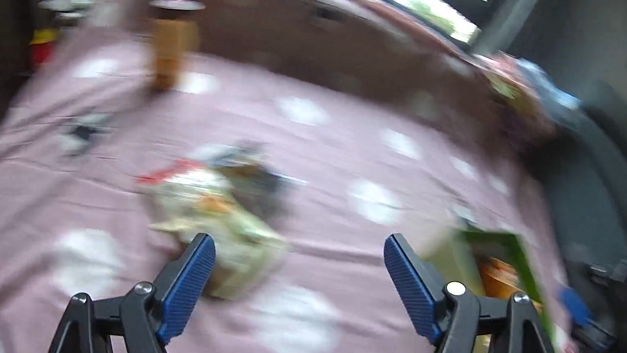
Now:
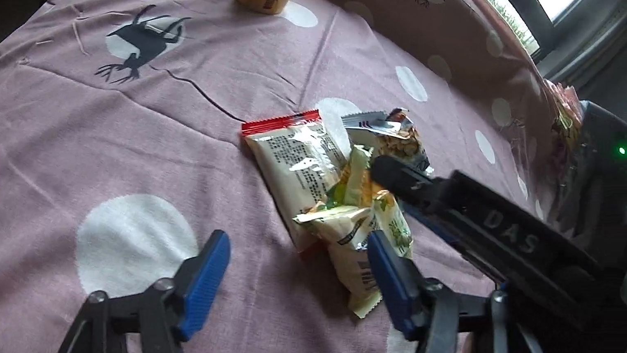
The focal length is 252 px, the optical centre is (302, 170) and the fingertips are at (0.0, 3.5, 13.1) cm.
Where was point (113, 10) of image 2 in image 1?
[63, 114]
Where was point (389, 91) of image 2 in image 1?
[274, 125]
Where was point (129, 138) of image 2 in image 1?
[78, 198]
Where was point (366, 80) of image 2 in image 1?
[250, 123]
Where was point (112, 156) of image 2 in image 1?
[71, 210]
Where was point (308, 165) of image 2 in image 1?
[181, 197]
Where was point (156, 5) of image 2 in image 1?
[92, 106]
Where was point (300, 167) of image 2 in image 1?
[176, 200]
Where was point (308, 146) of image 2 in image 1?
[180, 185]
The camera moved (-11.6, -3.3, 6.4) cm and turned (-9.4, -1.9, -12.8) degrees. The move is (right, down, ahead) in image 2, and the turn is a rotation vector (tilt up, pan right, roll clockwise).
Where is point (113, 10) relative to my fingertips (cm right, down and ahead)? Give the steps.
In image 1: (63, 114)
Lens distortion: too large to triangulate
Depth ≈ 15.5 cm
Right of the camera ≈ -18.4 cm
Down from the camera ≈ -15.6 cm
From the fingertips = (right, down, depth) - fingertips = (-18.4, -15.6, 15.5) - (0.0, 3.5, 13.1) = (-18.4, -19.1, 2.4) cm
Between the fingers? no
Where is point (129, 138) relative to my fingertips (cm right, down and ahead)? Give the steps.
In image 1: (78, 198)
Lens distortion: too large to triangulate
Depth ≈ 12.8 cm
Right of the camera ≈ -10.7 cm
Down from the camera ≈ -2.0 cm
From the fingertips = (right, down, depth) - fingertips = (-10.7, -2.0, 12.8) - (0.0, 3.5, 13.1) = (-10.7, -5.5, -0.3) cm
Between the fingers? no
